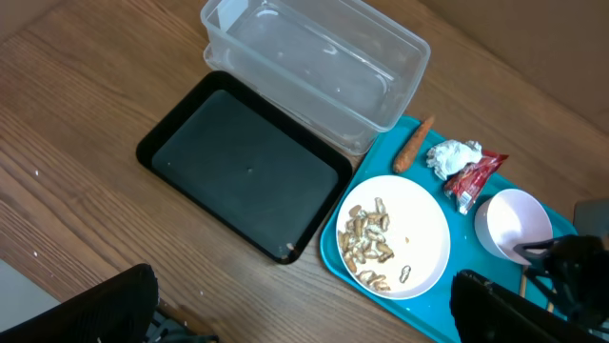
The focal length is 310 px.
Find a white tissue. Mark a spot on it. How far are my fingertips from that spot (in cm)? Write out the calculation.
Where the fingertips would meet: at (302, 282), depth ≈ 9.5 cm
White tissue: at (451, 153), depth ≈ 51.2 cm
Ahead = object depth - fingertip depth = 51.2 - 9.5 = 41.7 cm
Right of the fingertips ≈ 24.4 cm
Down from the fingertips ≈ -6.5 cm
Distance = √(ahead² + right² + down²) = √(41.7² + 24.4² + (-6.5)²) = 48.7 cm
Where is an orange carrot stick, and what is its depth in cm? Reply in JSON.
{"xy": [406, 155], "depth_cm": 50.8}
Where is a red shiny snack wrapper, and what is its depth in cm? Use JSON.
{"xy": [466, 184], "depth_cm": 51.5}
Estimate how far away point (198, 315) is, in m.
0.41
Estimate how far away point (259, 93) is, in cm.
50.5
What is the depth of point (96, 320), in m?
0.07
